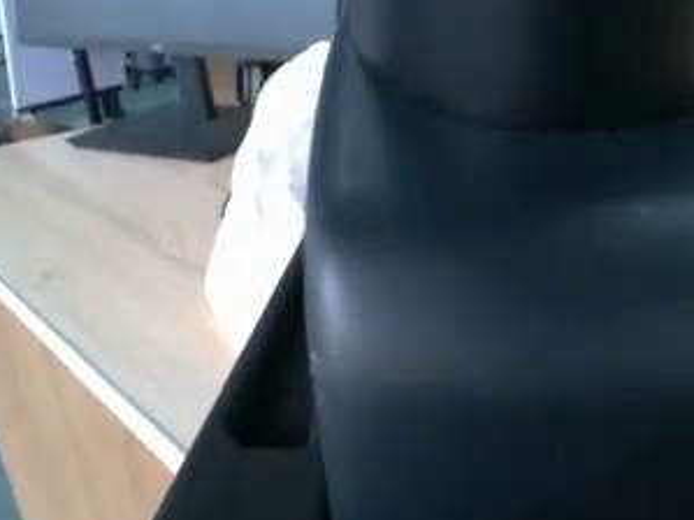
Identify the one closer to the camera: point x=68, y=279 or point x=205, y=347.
point x=205, y=347
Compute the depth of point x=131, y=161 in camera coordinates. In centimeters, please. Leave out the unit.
90.2
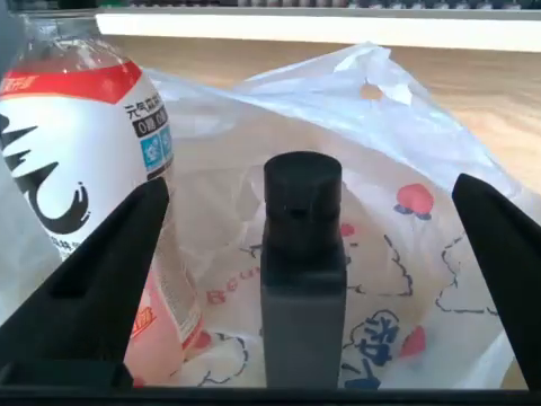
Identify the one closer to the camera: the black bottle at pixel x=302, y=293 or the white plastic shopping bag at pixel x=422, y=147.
black bottle
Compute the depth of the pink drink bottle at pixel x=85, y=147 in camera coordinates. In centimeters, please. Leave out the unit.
14.5
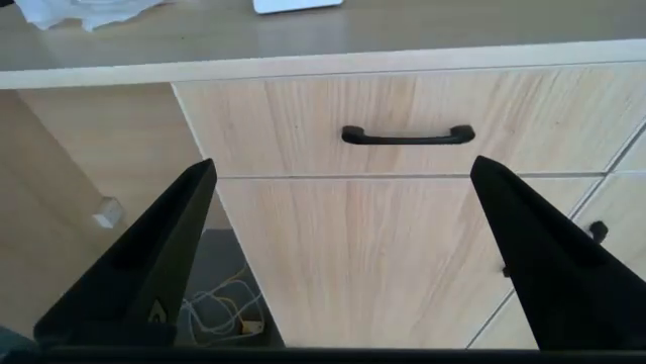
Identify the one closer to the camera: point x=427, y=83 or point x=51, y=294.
point x=427, y=83
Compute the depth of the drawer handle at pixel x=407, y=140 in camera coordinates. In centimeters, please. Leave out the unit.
32.9
